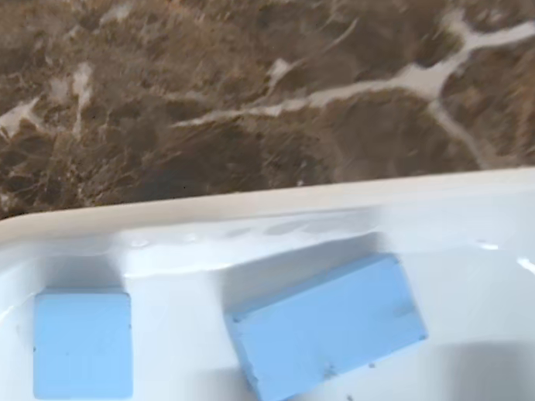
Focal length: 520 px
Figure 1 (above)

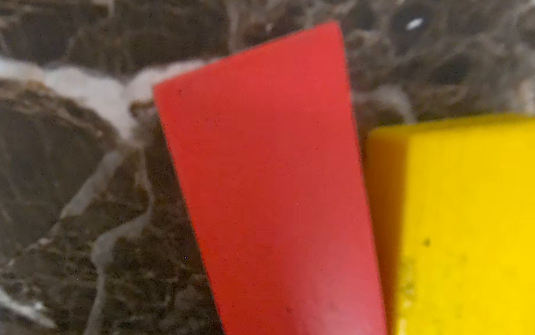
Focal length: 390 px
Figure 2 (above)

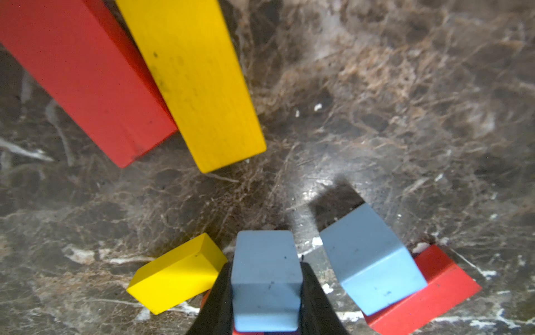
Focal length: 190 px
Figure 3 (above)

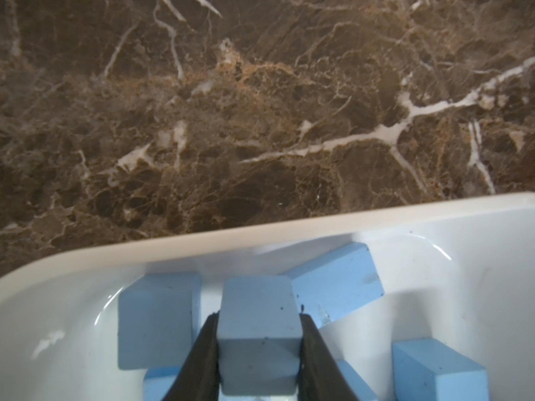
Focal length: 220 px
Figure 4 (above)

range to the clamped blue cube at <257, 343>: 8.0 centimeters.
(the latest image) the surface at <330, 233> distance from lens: 7.1 centimeters.
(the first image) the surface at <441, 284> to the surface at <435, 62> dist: 8.1 centimeters.
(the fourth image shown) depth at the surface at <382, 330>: 14.0 centimeters.
